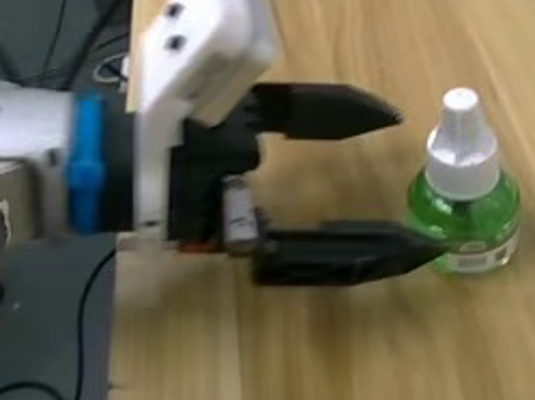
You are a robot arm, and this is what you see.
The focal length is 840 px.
From the image, the width of the white cap at (465, 147) is estimated at 2.5 centimeters.
The depth at the white cap at (465, 147) is 31.0 centimeters.
In the real world, the longest dimension of the white cap at (465, 147) is about 4.3 centimeters.
